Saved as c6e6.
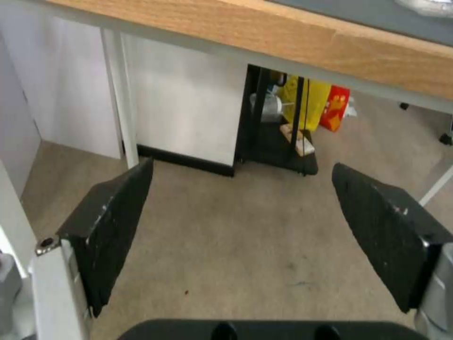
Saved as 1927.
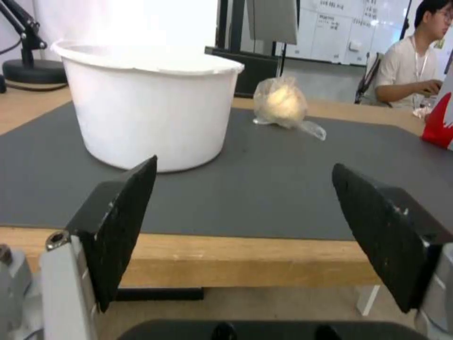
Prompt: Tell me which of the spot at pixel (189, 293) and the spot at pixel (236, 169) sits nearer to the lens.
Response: It's the spot at pixel (236, 169).

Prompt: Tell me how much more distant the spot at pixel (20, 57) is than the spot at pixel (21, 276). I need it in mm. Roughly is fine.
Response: The spot at pixel (20, 57) is 598 mm farther back.

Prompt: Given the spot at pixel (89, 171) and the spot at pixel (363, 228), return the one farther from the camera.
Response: The spot at pixel (89, 171) is the more distant one.

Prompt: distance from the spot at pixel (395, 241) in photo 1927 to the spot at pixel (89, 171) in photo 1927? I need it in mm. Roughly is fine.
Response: Looks like 262 mm.

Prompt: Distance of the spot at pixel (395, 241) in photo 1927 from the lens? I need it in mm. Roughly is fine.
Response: 84 mm from the camera.

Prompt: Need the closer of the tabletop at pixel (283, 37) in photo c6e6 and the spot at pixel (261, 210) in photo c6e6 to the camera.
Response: I'd say the tabletop at pixel (283, 37) in photo c6e6.

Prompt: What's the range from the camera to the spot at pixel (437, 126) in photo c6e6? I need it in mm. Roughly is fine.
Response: It's about 1665 mm away.

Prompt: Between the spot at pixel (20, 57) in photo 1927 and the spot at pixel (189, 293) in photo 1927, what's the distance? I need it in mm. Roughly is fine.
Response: The distance is about 896 mm.

